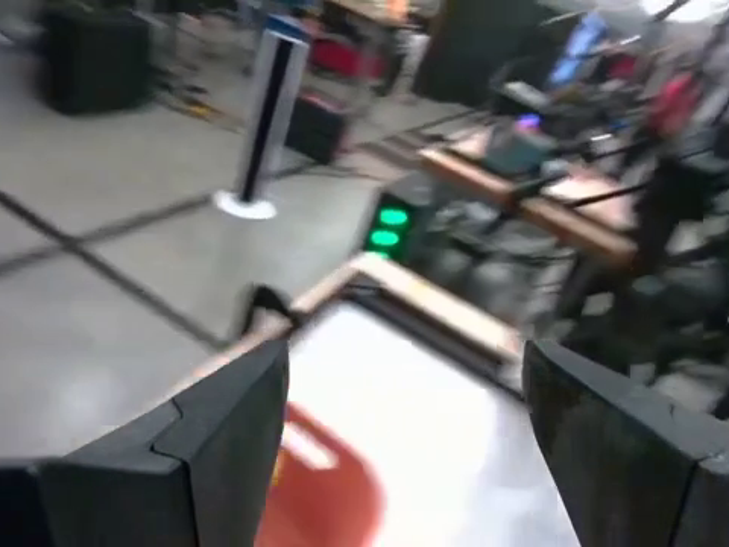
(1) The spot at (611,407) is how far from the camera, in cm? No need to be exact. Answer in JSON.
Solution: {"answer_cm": 7}
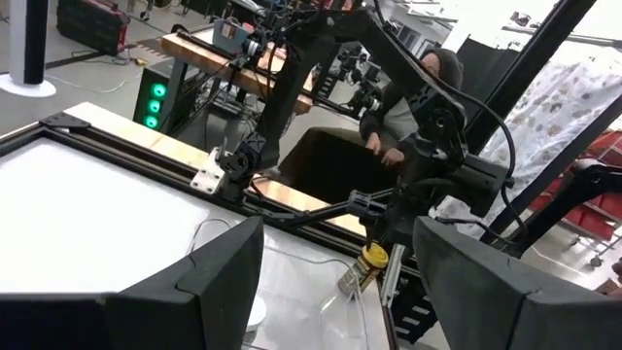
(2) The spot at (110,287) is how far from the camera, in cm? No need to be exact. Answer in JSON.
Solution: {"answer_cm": 42}
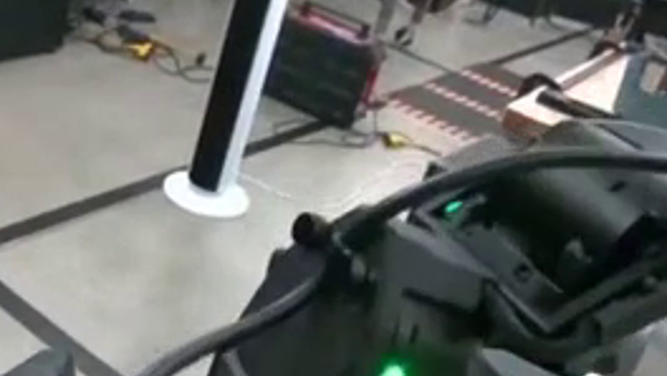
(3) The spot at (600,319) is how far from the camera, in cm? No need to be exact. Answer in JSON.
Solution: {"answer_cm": 28}
